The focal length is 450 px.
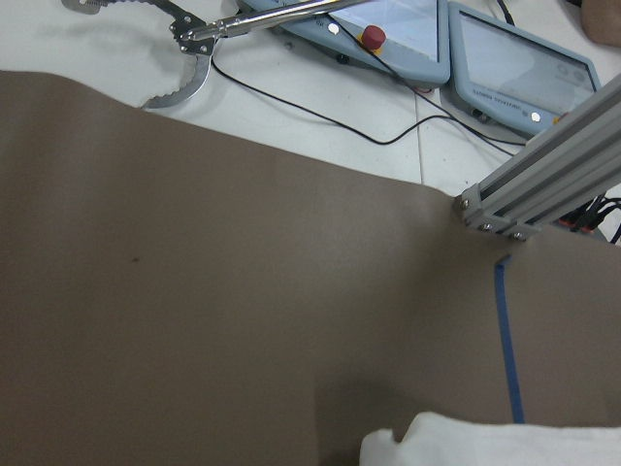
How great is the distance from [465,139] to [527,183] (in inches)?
11.83

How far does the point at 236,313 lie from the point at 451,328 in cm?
16.1

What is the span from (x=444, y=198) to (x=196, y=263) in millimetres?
222

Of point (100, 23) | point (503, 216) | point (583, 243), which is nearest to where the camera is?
point (503, 216)

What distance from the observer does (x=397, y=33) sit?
613mm

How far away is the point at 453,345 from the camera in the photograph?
12.89 inches

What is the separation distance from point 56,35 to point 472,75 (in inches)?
20.44

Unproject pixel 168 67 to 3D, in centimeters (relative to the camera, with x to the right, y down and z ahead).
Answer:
(-15.3, -18.0, 48.3)

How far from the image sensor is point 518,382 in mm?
335

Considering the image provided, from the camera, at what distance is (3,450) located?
0.209 m

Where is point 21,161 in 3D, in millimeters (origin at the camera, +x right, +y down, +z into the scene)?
(-174, -45, 271)

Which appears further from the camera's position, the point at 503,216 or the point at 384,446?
the point at 503,216

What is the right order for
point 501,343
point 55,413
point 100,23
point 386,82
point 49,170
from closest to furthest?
point 55,413, point 49,170, point 501,343, point 100,23, point 386,82

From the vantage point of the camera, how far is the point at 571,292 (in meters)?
0.398

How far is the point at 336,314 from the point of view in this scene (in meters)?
0.303

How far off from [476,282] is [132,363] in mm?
260

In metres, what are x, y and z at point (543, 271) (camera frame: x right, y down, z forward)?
(0.205, 0.031, 0.397)

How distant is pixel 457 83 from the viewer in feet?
2.030

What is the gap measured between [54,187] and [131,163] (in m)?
0.048

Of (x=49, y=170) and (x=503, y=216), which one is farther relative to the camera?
(x=503, y=216)

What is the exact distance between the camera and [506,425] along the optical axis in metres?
0.313

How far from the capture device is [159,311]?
26.3 cm

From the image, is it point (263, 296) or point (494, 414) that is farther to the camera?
point (494, 414)
